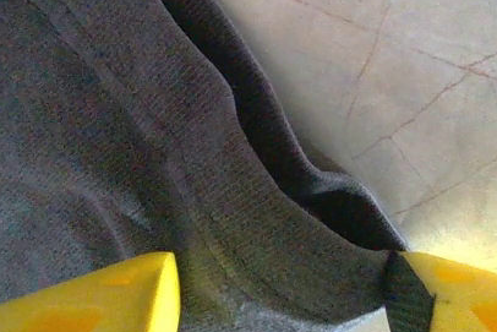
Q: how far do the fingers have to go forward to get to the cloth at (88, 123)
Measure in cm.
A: The cloth is 1 cm ahead.
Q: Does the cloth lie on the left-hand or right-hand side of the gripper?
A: The answer is left.
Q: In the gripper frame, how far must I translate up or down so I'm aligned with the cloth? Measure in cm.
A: Move 3 cm up.
